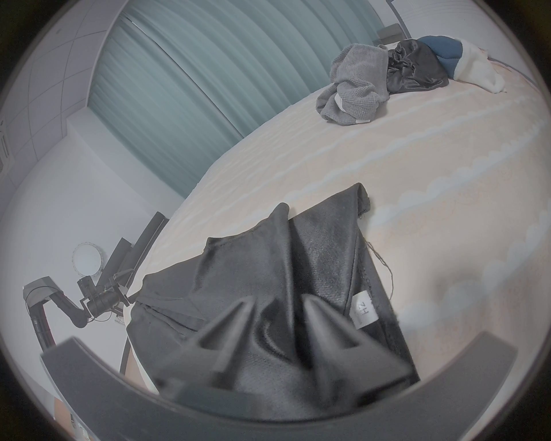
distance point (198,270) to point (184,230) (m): 0.307
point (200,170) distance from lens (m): 1.814
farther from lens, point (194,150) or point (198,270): point (194,150)
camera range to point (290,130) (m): 0.394
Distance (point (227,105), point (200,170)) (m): 0.945
